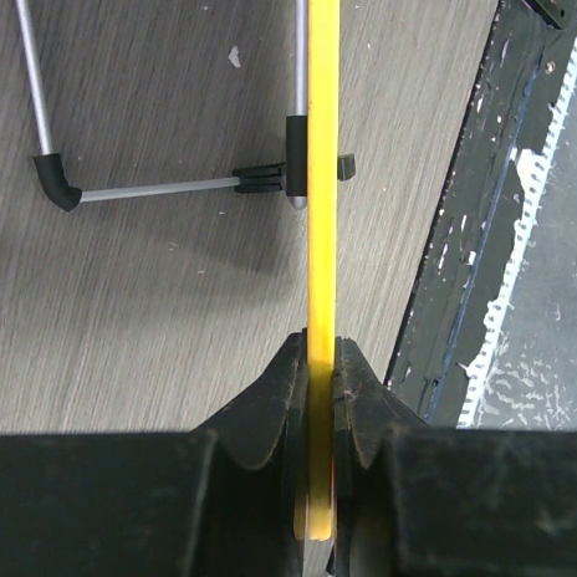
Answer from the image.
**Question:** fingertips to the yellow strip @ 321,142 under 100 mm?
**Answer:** Yes.

